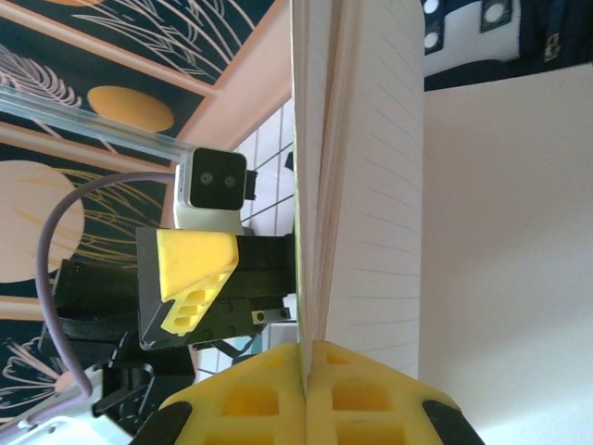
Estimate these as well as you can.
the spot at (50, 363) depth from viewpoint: 727 millimetres
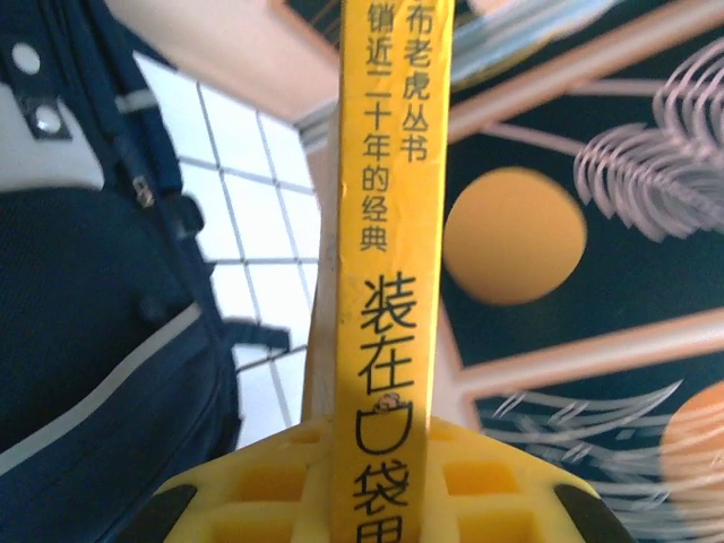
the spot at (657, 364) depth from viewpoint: 530 millimetres
